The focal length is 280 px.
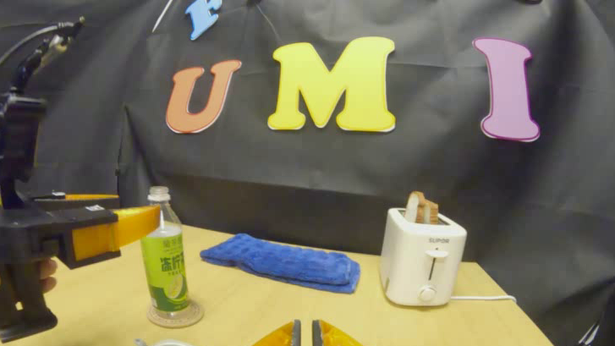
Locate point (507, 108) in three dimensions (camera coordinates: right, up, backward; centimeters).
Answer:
(46.3, 18.7, -49.4)

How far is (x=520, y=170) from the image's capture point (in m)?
0.501

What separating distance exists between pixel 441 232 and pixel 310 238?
0.416m

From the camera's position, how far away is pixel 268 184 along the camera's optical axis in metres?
0.784

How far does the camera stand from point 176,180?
3.071 feet

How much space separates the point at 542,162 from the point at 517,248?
251 mm

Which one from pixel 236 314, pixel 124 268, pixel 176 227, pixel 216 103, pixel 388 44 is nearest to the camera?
pixel 176 227

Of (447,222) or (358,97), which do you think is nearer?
(447,222)

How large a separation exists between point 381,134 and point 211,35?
863 millimetres

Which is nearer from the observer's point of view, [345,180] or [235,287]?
[235,287]

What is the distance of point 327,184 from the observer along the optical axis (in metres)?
0.719

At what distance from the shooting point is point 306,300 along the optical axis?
44.5 cm

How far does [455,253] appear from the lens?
15.31 inches

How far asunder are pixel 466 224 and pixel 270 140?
1.975 feet

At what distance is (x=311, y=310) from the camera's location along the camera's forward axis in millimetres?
411

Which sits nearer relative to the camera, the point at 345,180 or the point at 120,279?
the point at 120,279

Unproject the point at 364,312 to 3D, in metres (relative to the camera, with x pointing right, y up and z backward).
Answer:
(0.098, -0.269, -0.404)

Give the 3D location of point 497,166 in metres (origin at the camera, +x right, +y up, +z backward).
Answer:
(0.448, 0.032, -0.532)

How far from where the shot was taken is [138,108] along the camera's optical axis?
104.0cm

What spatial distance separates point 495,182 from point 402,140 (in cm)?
26.1

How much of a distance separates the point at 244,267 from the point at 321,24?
0.838 metres

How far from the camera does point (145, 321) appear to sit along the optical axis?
0.306 meters

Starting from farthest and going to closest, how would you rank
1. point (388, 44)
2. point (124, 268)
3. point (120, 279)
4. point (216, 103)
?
point (216, 103) > point (388, 44) > point (124, 268) > point (120, 279)
